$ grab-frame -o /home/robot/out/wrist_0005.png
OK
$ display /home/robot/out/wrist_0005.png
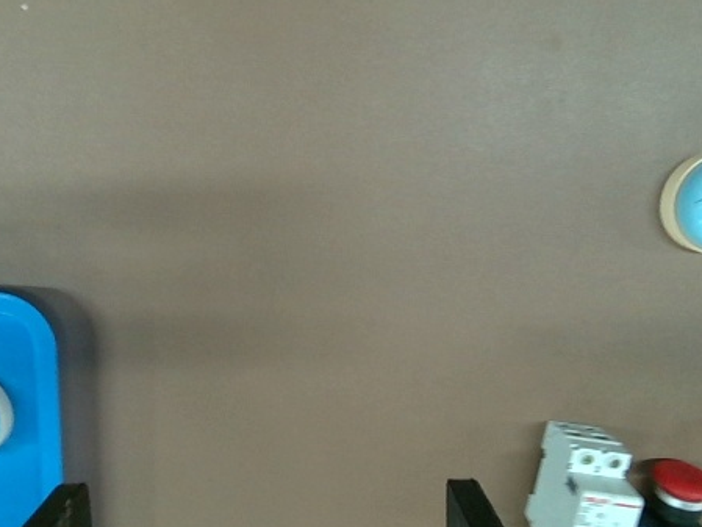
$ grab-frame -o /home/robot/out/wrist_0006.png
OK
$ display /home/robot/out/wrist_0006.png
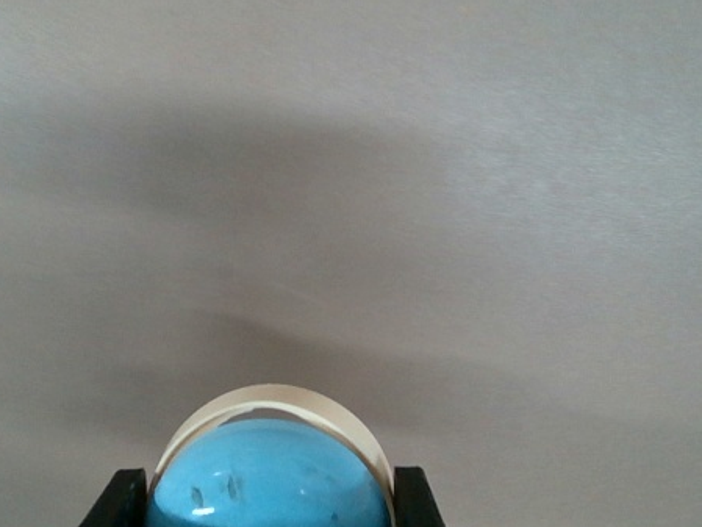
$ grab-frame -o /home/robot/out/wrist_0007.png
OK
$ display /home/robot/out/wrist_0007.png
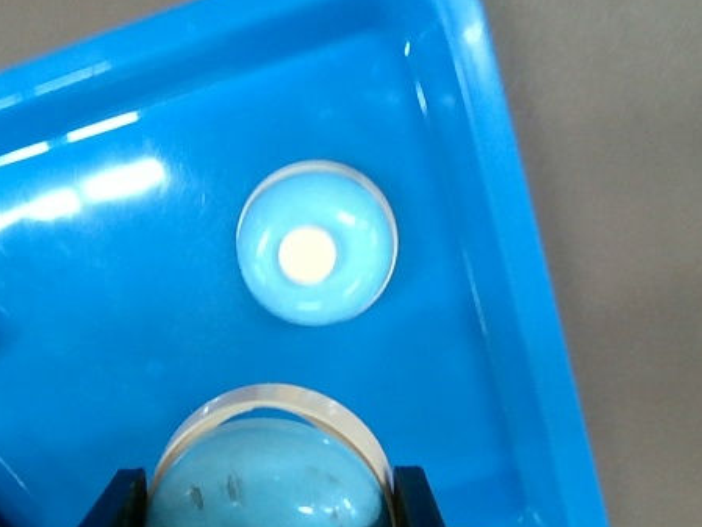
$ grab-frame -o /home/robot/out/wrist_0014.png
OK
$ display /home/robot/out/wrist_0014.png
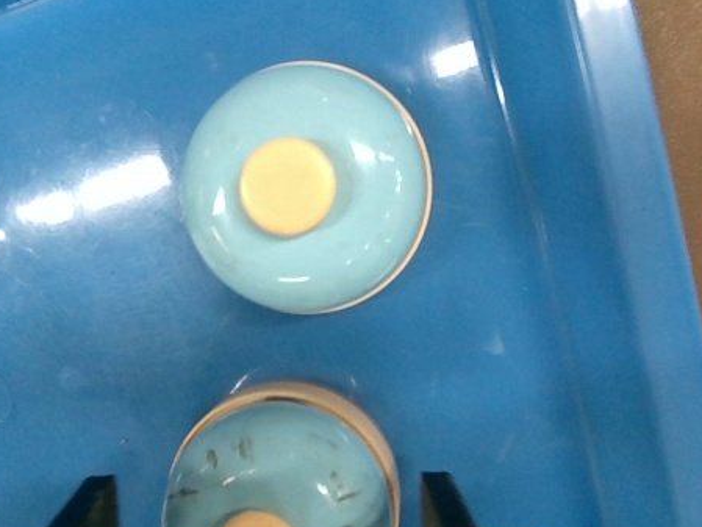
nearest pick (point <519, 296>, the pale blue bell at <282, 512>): The pale blue bell at <282, 512>
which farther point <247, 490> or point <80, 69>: Point <80, 69>
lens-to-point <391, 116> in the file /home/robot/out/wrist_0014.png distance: 0.138 m
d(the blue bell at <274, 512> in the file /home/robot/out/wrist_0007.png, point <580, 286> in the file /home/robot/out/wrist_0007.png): 0.172 m
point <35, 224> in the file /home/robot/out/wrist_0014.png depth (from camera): 0.174 m
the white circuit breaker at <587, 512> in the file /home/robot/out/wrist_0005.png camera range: 0.361 m
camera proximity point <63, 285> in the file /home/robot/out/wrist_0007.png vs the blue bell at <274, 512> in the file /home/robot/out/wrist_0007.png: The blue bell at <274, 512> in the file /home/robot/out/wrist_0007.png
